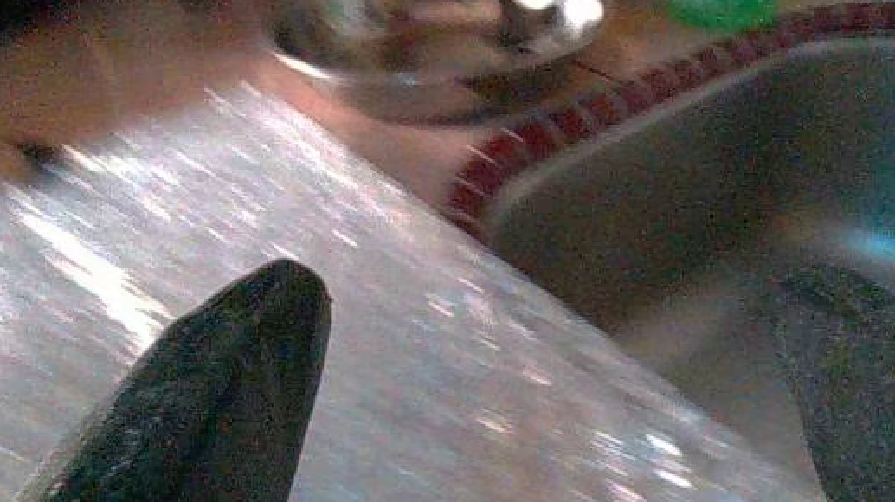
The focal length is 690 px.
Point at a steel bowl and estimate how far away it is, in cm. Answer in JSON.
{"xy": [399, 42], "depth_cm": 36.9}
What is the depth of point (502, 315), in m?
0.177
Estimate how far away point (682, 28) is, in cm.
37.3
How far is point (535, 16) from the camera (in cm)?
34.5
